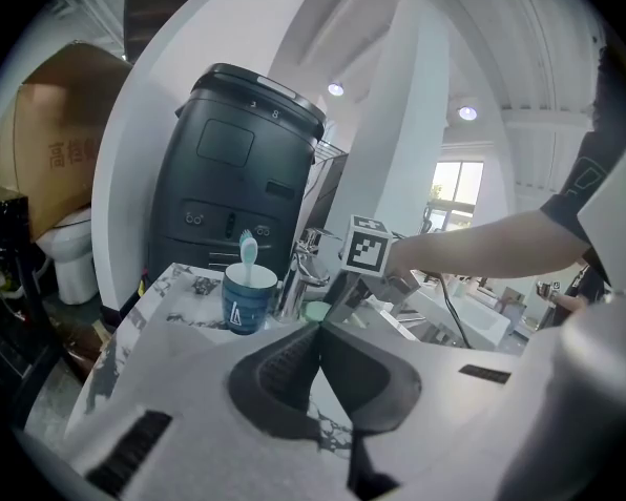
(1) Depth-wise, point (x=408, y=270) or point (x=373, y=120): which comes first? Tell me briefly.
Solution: Going with point (x=408, y=270).
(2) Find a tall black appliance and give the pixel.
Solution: (x=234, y=176)
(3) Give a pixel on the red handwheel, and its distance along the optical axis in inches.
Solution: I can't find the red handwheel in this picture.
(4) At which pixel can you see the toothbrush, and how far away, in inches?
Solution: (x=248, y=248), 5.1 inches
